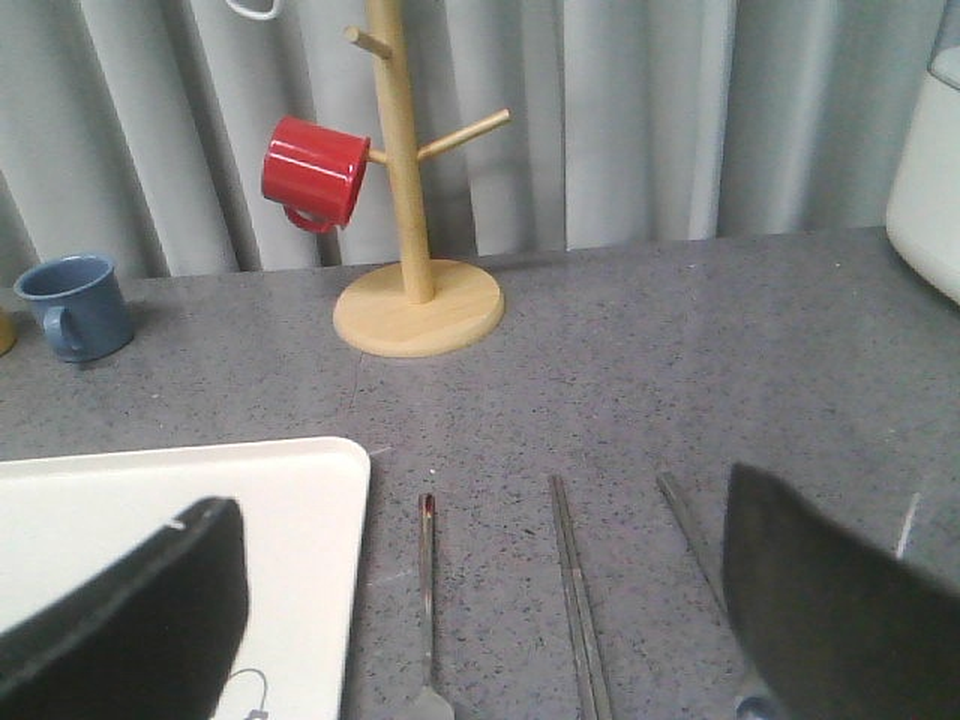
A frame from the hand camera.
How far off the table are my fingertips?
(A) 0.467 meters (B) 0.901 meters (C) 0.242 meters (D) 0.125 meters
C
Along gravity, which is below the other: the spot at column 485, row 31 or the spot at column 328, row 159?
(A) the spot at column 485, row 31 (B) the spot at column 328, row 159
B
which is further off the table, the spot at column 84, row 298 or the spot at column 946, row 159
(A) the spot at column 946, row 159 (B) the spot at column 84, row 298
A
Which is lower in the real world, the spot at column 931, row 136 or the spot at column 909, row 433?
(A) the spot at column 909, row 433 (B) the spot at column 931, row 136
A
